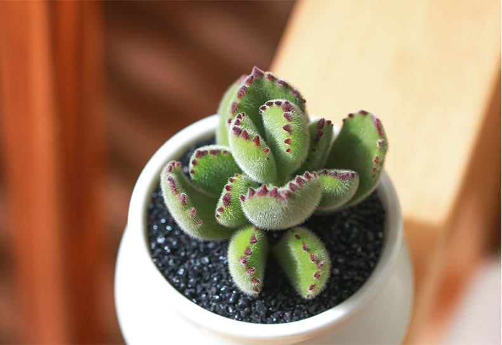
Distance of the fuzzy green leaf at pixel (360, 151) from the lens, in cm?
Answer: 18.2 centimeters or so.
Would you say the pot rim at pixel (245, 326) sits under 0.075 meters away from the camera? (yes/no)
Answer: no
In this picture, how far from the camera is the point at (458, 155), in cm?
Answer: I'd estimate 24.5 centimeters.
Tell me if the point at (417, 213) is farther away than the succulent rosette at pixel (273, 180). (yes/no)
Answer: yes
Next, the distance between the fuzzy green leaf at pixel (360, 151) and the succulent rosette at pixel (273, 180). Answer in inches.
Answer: My estimate is 1.0 inches.
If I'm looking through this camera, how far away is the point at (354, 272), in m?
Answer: The point at (354, 272) sits about 0.187 meters away.
